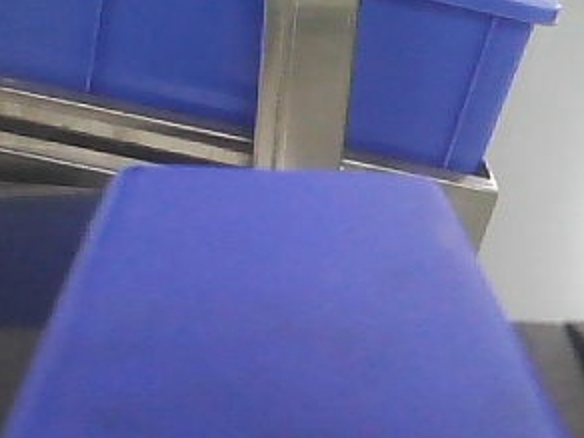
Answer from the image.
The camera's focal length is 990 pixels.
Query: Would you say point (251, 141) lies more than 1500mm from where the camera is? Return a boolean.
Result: false
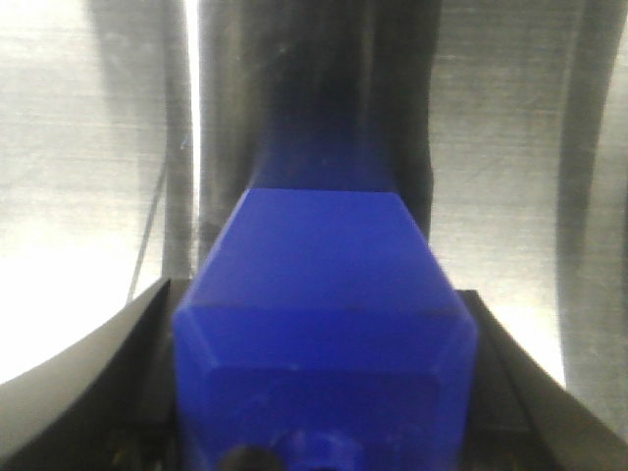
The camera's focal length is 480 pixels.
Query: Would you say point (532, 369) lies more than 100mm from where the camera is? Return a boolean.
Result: false
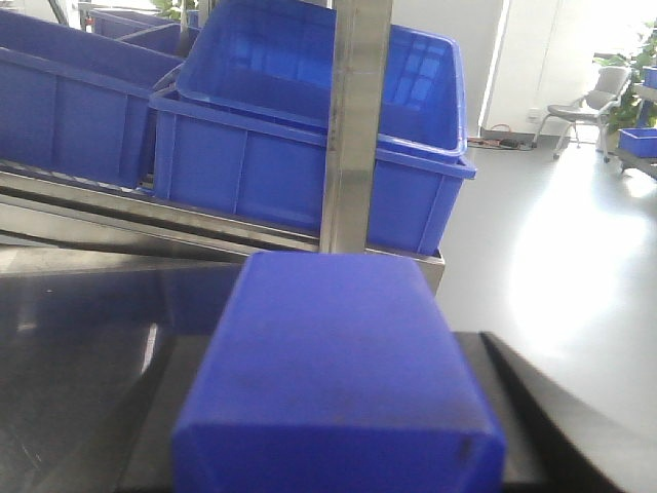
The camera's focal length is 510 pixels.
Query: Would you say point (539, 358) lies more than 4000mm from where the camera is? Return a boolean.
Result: false
